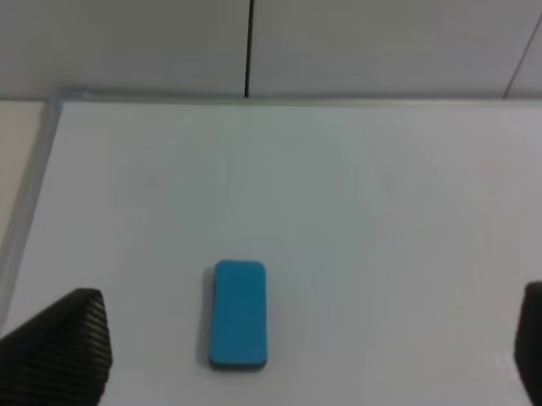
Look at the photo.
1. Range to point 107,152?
56.5 centimetres
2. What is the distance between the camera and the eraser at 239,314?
42.9 centimetres
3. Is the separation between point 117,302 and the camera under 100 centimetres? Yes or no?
yes
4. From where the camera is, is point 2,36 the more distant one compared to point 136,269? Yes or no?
yes
